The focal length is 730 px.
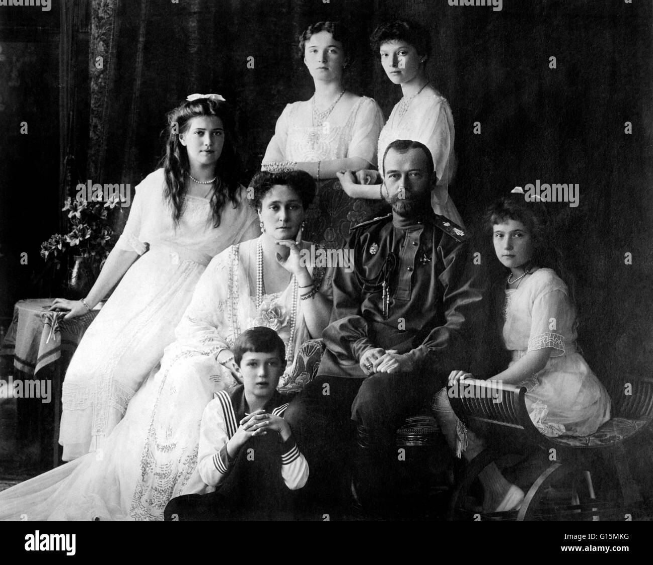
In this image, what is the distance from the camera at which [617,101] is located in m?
4.82

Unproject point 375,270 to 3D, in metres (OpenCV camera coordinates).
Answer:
(0.31, -0.08, 4.64)

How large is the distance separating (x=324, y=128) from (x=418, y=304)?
1276mm

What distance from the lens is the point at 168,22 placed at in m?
4.80

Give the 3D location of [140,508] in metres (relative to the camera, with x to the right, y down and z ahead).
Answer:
(-1.16, 1.41, 4.58)

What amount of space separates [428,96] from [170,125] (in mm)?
1677

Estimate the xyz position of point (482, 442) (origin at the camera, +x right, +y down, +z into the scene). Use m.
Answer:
(0.97, 0.99, 4.54)

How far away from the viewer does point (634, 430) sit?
4.66m

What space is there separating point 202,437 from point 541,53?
3286mm

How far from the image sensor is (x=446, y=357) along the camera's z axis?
457 cm

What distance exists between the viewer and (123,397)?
467cm

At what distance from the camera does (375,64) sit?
4749 mm

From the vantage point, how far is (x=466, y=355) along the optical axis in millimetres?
4586

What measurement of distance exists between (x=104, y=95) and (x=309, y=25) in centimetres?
142

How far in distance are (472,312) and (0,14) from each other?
3.68 metres

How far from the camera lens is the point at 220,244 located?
474cm

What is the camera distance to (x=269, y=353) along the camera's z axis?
4.58 m
